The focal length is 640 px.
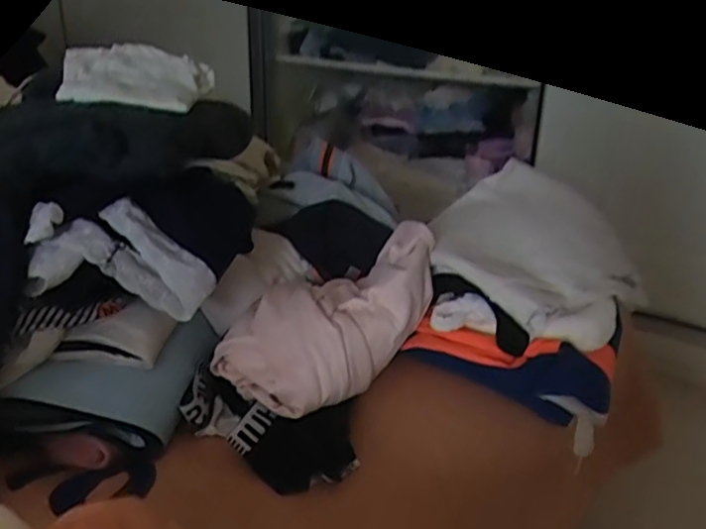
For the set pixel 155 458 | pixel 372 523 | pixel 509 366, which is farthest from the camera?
pixel 509 366

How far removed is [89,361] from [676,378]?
1252mm

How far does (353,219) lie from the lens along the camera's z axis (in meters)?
0.77

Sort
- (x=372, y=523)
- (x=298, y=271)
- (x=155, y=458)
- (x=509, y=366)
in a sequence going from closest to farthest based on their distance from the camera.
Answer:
1. (x=372, y=523)
2. (x=155, y=458)
3. (x=509, y=366)
4. (x=298, y=271)

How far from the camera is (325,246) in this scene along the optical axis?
773 mm

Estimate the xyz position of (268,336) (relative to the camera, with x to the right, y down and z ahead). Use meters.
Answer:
(-0.074, 0.063, 0.561)

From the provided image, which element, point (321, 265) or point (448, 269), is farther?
point (321, 265)

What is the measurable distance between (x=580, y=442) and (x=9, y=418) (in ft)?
1.84

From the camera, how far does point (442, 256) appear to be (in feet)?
2.12

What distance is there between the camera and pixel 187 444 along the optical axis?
21.89 inches

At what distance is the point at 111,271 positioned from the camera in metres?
0.55

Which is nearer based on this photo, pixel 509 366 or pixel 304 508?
pixel 304 508

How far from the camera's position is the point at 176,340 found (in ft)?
2.00

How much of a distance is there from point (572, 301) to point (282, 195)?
37.2cm

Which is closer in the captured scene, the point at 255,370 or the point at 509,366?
the point at 255,370

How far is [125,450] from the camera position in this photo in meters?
0.55

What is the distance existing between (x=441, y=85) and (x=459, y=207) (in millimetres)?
857

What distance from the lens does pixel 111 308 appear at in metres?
0.59

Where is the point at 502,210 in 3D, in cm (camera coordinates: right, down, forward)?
(18.5, -6.7, 79.4)

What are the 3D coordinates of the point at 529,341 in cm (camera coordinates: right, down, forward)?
(17.9, 7.8, 65.1)

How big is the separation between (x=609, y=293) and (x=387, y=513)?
39.0 centimetres

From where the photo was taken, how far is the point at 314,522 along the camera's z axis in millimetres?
481

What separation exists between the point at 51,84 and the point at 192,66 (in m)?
0.16
